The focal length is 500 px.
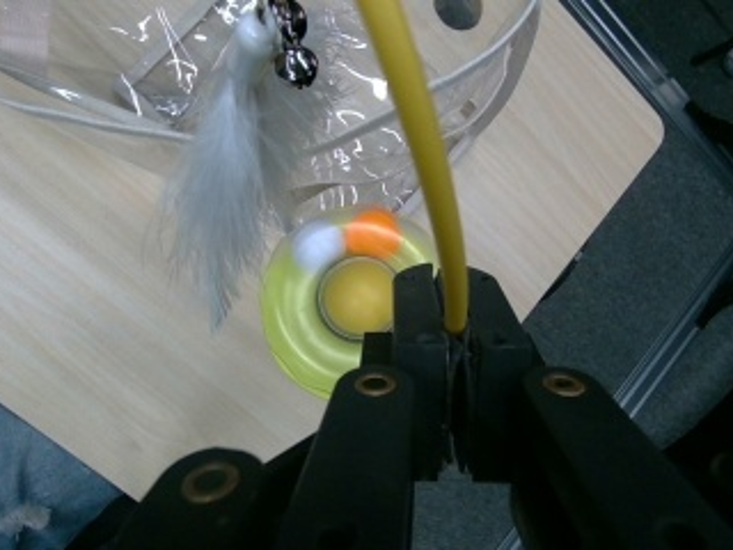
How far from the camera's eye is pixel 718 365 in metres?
1.263

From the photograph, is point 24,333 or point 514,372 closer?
point 514,372

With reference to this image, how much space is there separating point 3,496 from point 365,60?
1.541ft

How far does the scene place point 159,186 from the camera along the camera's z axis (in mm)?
419

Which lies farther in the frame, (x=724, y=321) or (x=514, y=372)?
(x=724, y=321)

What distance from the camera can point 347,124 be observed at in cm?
44.5

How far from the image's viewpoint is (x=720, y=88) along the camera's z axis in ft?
4.167

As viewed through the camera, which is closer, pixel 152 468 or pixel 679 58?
pixel 152 468

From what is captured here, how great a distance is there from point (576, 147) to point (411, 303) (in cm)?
46.3

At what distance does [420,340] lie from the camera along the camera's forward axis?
8.3 cm

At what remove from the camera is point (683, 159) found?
4.103 ft

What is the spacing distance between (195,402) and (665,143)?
131.1 cm

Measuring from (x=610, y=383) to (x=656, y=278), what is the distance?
297 mm

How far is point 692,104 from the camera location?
1.242m

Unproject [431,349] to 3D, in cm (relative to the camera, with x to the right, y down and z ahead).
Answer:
(1.1, 1.2, 8.1)

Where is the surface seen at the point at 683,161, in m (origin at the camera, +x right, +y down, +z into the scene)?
(0.833, -0.298, 1.250)

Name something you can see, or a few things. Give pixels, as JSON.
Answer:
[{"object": "orange ball", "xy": [372, 232]}, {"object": "ring toy", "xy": [303, 333]}, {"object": "white ball", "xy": [317, 244]}]

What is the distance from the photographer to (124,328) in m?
0.413
